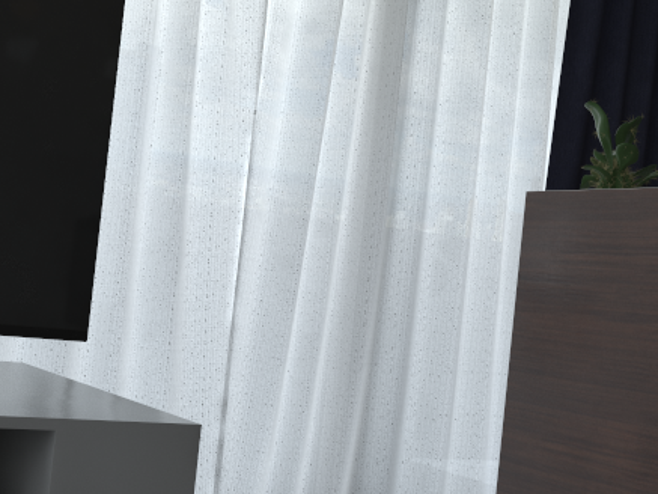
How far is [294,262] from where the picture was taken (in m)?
3.47

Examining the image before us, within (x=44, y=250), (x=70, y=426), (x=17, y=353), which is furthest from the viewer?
(x=17, y=353)

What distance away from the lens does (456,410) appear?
3796 millimetres

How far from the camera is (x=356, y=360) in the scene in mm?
3576

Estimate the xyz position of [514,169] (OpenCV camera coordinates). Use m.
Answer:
(0.54, -0.23, 3.87)

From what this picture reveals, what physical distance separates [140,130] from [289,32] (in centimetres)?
51

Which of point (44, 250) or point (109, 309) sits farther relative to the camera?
point (109, 309)

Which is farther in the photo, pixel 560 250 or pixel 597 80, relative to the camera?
pixel 597 80

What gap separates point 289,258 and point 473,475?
33.9 inches

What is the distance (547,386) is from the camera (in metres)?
2.82

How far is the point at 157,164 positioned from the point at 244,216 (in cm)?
26

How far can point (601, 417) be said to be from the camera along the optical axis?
8.71 ft

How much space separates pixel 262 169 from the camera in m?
3.47

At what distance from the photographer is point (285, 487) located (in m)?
3.51

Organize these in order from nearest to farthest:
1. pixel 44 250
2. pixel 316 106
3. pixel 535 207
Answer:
pixel 44 250 < pixel 535 207 < pixel 316 106

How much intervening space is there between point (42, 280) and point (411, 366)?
1.99 meters

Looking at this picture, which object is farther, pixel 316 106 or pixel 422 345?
pixel 422 345

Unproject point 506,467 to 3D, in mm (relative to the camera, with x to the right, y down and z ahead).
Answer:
(393, 488, 2921)

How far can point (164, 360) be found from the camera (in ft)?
10.9

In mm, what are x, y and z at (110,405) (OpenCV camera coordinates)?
(-303, 222, 1877)

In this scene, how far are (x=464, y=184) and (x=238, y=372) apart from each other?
833 millimetres

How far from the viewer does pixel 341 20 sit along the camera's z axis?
11.8ft

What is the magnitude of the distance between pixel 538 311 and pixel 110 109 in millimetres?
1289
